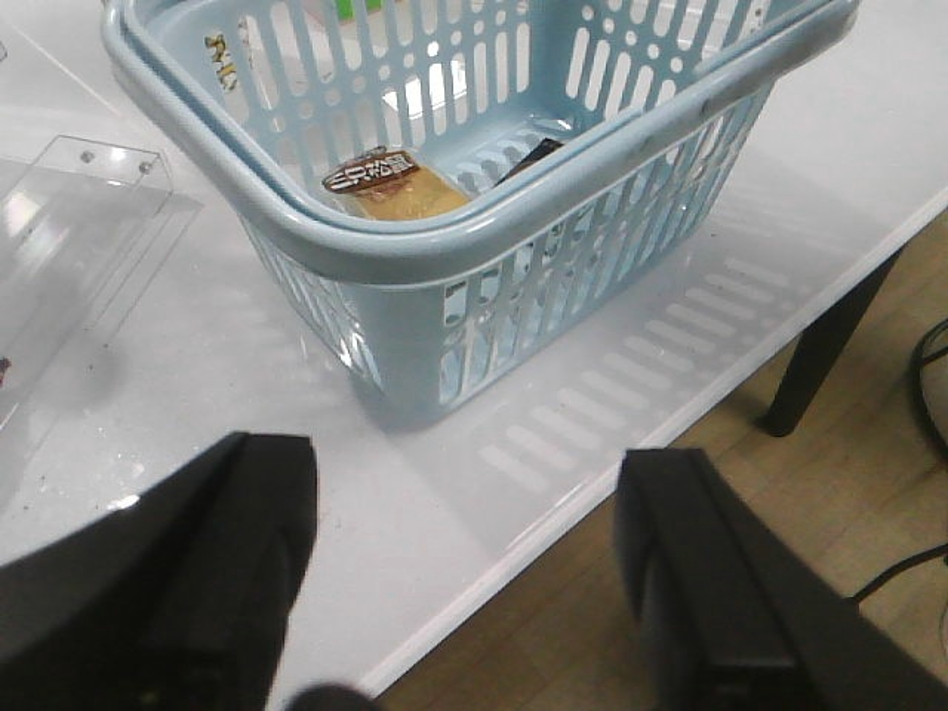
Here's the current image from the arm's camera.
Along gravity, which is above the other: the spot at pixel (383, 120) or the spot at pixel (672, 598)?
The spot at pixel (672, 598)
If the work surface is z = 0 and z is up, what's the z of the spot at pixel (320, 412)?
0 millimetres
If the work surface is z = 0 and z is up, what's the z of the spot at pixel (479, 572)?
0 millimetres
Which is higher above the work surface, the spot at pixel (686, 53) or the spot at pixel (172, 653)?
The spot at pixel (172, 653)
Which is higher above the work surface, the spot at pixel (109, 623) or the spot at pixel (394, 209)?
The spot at pixel (109, 623)
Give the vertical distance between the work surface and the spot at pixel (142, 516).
278 millimetres
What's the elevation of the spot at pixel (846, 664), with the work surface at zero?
286 millimetres
